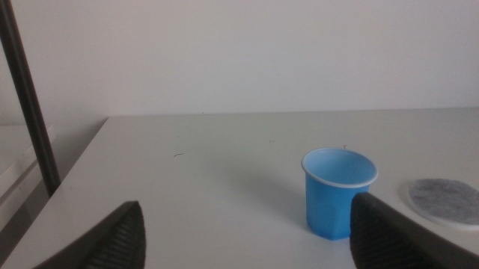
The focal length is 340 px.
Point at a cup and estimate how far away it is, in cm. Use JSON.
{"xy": [338, 192], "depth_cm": 30.9}
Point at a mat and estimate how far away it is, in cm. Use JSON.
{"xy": [446, 201], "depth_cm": 39.1}
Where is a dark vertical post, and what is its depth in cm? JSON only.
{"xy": [28, 104], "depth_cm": 38.8}
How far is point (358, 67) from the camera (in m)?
0.610
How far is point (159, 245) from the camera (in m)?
0.339
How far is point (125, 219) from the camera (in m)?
0.100
